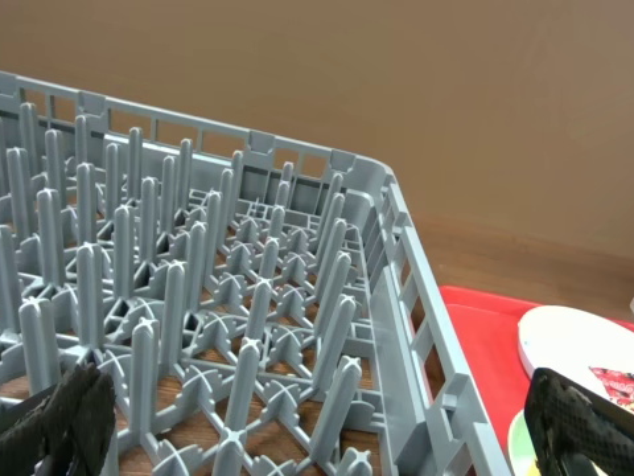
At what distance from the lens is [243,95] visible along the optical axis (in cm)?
57.9

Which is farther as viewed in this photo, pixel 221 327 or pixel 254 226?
pixel 254 226

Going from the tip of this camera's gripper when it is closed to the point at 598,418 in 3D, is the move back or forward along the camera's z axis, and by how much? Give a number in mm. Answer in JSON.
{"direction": "back", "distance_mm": 25}

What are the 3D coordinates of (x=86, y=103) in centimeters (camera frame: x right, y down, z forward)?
(-25.1, -14.6, 46.5)

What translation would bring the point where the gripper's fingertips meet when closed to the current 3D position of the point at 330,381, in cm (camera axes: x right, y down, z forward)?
(1.0, 6.3, 19.5)

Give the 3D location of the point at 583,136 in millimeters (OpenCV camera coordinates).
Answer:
(376, -143, 599)

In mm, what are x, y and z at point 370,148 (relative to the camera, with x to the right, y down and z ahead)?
(76, -127, 610)

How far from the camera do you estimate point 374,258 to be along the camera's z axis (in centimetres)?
43.6

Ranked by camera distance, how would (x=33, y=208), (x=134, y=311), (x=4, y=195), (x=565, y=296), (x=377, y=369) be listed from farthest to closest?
(x=565, y=296) > (x=4, y=195) > (x=33, y=208) > (x=377, y=369) > (x=134, y=311)

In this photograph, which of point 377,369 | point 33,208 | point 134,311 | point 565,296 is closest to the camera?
point 134,311

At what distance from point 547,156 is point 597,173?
85mm

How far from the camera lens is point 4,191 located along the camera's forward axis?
15.83 inches

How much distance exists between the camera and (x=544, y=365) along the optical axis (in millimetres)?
376

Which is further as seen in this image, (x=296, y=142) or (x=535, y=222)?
(x=535, y=222)

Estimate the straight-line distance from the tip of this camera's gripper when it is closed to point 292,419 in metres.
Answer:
0.19

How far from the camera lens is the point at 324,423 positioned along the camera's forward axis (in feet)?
0.77

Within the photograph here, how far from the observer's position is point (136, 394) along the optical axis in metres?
0.22

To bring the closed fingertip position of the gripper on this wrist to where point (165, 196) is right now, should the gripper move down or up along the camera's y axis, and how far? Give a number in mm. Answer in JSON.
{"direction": "up", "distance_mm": 73}

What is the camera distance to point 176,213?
0.45m

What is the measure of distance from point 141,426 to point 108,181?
242 mm

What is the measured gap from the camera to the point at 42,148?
457 millimetres

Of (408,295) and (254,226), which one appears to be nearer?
(408,295)

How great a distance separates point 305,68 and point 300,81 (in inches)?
0.71

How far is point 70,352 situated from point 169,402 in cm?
7.1

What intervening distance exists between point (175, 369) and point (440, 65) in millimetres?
486

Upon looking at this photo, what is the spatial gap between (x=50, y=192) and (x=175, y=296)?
116 mm

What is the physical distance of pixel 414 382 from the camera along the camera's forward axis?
26.4 centimetres
